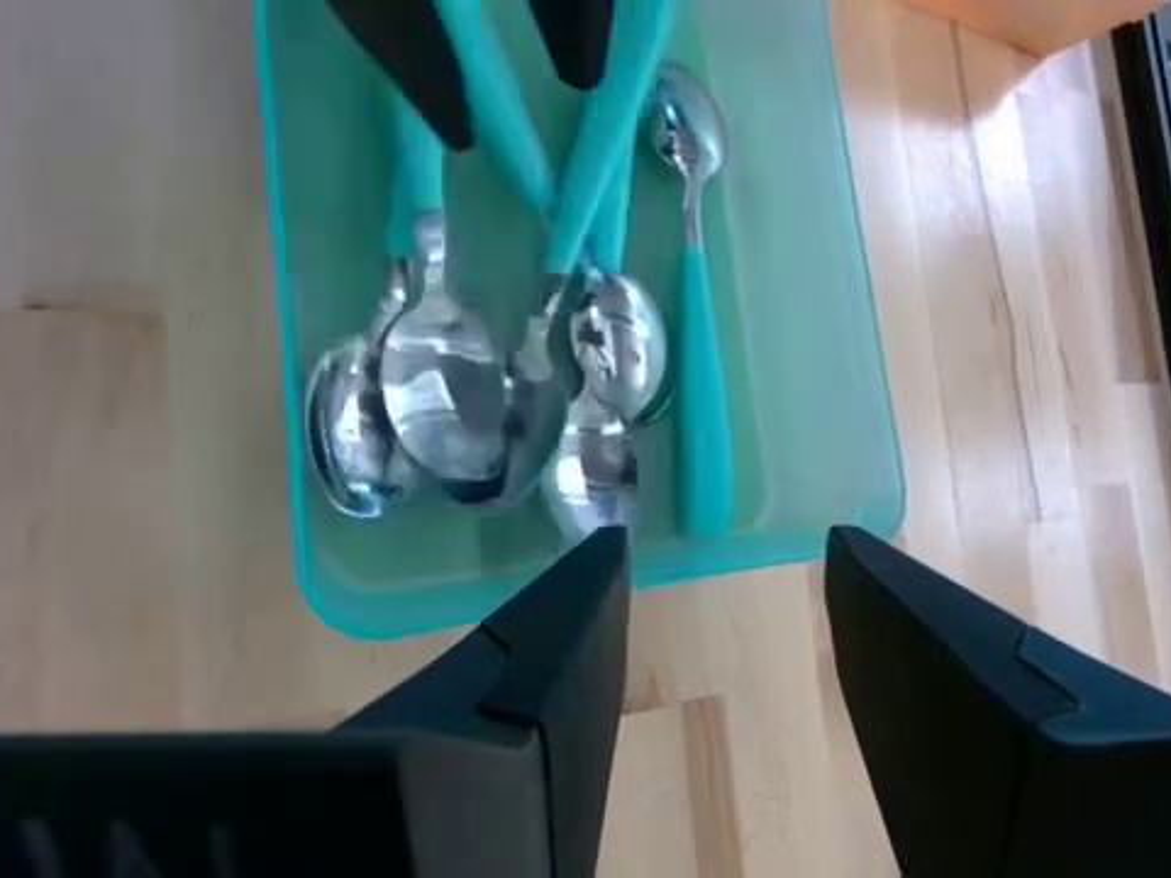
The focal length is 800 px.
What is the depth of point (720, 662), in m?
0.299
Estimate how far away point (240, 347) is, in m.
0.239
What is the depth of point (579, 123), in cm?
29.6
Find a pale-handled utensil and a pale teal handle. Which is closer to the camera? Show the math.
Pale-handled utensil: at (684, 108), depth: about 30.7 cm
Pale teal handle: at (506, 130), depth: about 26.4 cm
Depths: 26.4 < 30.7
Closer: pale teal handle
